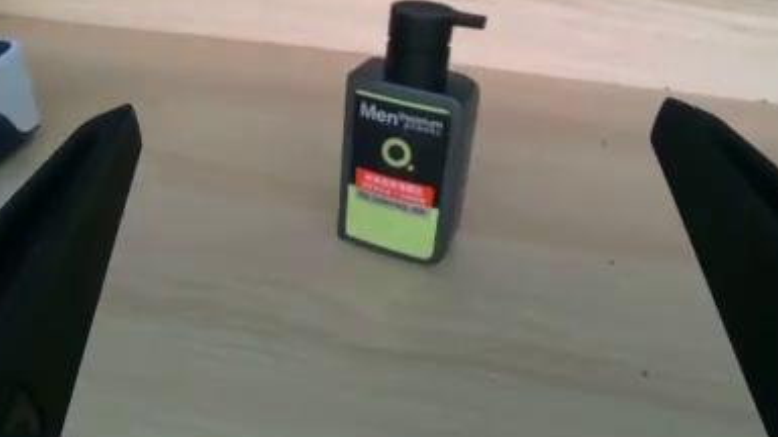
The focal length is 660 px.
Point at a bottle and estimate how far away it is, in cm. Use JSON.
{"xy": [411, 100], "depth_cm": 34.2}
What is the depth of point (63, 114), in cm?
51.1
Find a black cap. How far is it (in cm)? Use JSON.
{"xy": [421, 29], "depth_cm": 33.0}
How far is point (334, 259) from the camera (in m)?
0.37
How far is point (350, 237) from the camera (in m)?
0.39
